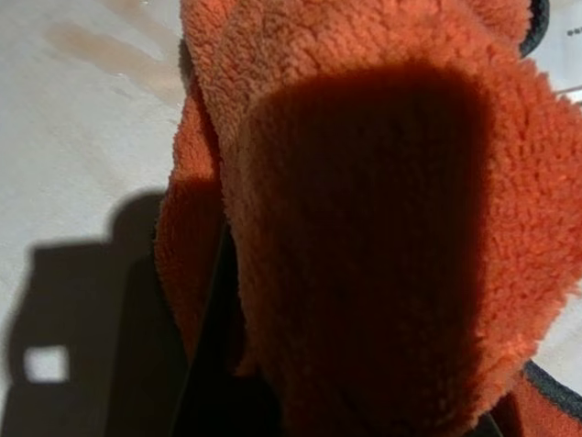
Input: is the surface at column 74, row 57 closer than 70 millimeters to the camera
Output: no
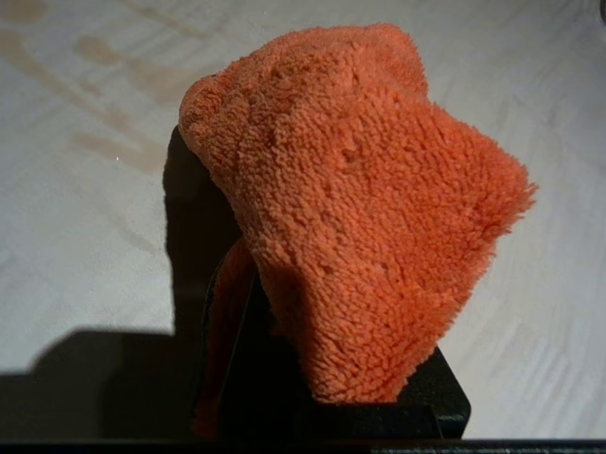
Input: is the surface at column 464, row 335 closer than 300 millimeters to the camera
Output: yes
